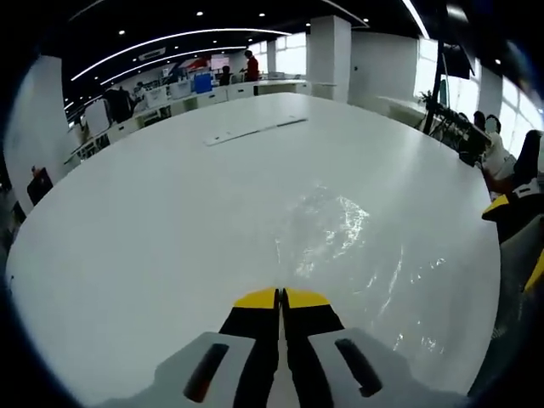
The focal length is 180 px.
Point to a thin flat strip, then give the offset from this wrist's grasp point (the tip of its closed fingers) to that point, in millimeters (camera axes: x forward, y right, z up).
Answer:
(255,132), offset (278, -46, 221)

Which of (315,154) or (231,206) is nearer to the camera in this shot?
(231,206)

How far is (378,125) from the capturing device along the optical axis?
49.7 centimetres

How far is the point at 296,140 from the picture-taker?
1.160 ft

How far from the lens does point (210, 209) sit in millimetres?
205

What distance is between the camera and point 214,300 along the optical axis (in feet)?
0.408

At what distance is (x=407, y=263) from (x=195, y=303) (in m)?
0.203

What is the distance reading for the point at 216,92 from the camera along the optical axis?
70.71 inches

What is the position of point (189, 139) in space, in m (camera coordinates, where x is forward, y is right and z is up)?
(0.401, -0.223, 0.164)

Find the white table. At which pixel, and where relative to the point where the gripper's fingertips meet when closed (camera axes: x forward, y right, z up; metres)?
[152, 213], offset (0.077, -0.165, 0.037)

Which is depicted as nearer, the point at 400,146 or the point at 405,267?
the point at 405,267

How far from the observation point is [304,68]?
12.921 feet

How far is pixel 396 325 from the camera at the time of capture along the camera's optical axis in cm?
9.5

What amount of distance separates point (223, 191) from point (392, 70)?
4704 millimetres

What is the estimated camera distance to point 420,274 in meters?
0.125

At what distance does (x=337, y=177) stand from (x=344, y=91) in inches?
171.23

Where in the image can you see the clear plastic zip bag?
(336,243)

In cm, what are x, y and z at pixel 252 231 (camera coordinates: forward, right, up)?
(18.0, -2.4, -2.8)

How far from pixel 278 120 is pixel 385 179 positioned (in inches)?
13.50

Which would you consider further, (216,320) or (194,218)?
(194,218)
